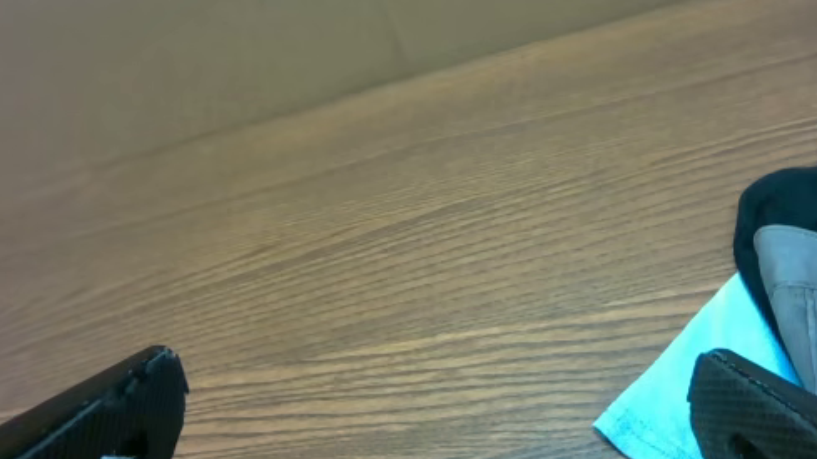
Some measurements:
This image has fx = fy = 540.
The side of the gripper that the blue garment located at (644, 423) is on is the right.
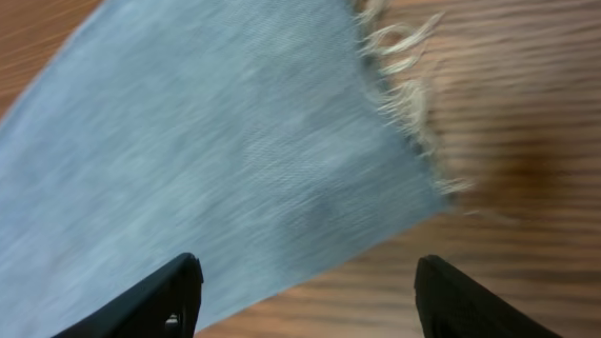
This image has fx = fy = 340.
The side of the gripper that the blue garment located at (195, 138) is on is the left.
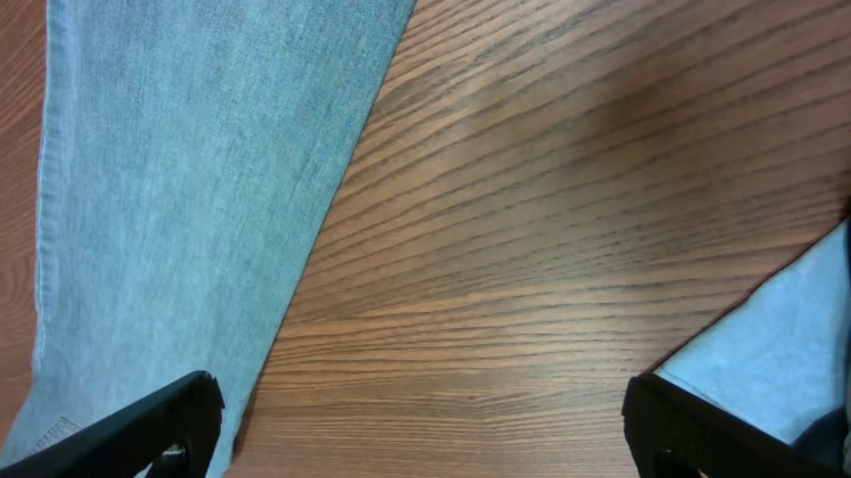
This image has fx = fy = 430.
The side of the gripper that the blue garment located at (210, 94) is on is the left.
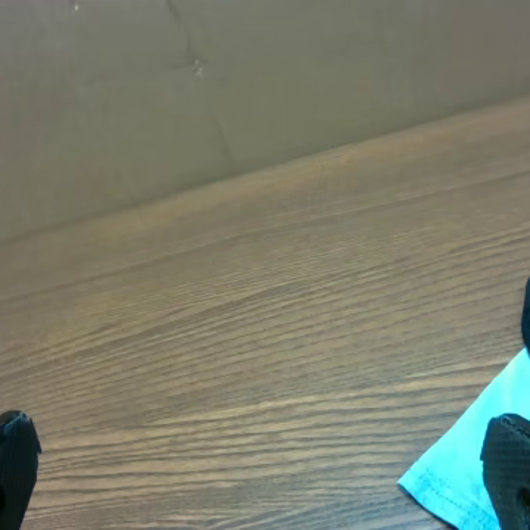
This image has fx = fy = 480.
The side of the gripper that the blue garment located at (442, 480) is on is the right.
